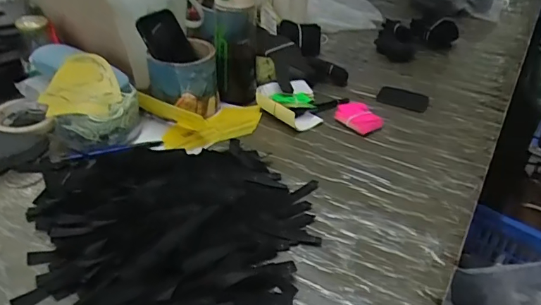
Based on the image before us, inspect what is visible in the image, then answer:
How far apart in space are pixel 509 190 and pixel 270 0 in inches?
31.39

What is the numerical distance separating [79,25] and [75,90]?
0.514 ft

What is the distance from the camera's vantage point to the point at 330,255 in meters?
0.519

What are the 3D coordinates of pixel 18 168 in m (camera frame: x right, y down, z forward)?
(-0.340, 0.021, 0.621)

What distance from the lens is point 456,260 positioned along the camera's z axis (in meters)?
0.520

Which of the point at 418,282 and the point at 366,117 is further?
the point at 366,117

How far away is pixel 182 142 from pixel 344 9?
2.257 ft

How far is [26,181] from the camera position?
0.599 m

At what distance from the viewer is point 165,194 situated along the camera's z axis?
21.32 inches

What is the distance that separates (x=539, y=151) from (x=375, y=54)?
52.6cm

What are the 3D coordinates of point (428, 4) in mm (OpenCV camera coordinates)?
(419, -391, 1218)

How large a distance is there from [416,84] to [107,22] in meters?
0.557

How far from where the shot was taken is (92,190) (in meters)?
0.548

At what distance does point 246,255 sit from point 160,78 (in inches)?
13.19

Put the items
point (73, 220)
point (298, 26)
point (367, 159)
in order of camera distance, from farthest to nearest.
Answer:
1. point (298, 26)
2. point (367, 159)
3. point (73, 220)

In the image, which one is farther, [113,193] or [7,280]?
[113,193]

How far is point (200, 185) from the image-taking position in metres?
0.556

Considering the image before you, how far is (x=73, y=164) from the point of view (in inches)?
25.06

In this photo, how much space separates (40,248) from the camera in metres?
0.505

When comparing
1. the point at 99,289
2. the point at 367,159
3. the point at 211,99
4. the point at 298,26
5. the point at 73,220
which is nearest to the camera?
the point at 99,289

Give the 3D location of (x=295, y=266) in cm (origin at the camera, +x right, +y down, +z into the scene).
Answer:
(2.7, 12.1, 48.9)

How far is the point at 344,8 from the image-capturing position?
118.9cm

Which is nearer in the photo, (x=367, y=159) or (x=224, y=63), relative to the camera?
(x=367, y=159)
